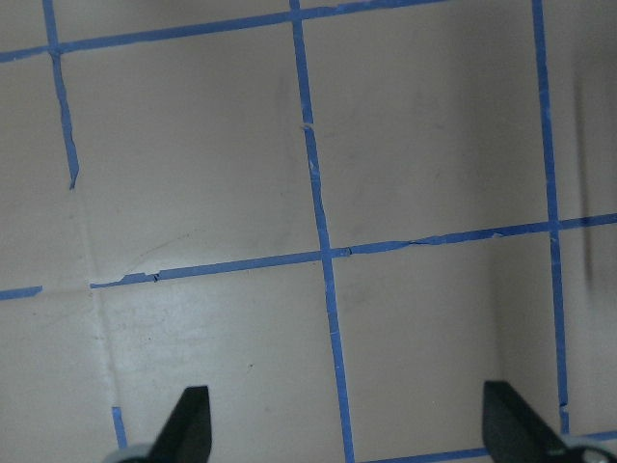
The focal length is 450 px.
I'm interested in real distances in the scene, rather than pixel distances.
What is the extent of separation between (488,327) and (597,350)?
0.121 m

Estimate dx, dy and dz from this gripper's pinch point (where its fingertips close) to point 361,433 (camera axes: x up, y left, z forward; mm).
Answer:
(-162, -43, 328)

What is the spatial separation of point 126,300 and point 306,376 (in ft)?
0.677

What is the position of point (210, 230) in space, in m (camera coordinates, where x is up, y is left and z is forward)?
(0.002, 0.103, 0.463)

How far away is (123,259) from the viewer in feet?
1.533

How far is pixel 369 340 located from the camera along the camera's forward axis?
18.74 inches

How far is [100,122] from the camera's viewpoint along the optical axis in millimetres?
451

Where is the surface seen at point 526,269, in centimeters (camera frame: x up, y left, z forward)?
(-4.0, -22.5, 46.7)

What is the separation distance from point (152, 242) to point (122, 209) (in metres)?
0.045

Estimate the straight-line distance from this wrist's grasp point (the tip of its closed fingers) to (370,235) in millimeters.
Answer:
312

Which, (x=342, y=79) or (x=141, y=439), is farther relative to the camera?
(x=141, y=439)

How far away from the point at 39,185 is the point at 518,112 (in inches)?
19.34

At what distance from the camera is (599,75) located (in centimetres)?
44.3

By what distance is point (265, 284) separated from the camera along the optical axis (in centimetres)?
47.0

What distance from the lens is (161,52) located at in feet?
1.452

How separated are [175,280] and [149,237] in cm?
5.1

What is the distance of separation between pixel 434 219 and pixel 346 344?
161mm

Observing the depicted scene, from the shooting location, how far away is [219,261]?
46.7 cm

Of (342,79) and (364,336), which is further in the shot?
(364,336)

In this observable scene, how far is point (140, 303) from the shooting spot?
1.550ft

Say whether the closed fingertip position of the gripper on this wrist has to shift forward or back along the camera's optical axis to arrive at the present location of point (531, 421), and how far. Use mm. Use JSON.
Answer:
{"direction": "back", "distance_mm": 42}

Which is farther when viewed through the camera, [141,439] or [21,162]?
[141,439]

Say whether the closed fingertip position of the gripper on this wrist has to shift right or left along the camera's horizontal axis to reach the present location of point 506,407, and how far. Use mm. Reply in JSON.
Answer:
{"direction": "right", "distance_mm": 44}

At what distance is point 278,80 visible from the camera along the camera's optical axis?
17.53 inches

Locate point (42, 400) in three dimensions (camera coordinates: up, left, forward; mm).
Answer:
(-184, 291, 485)
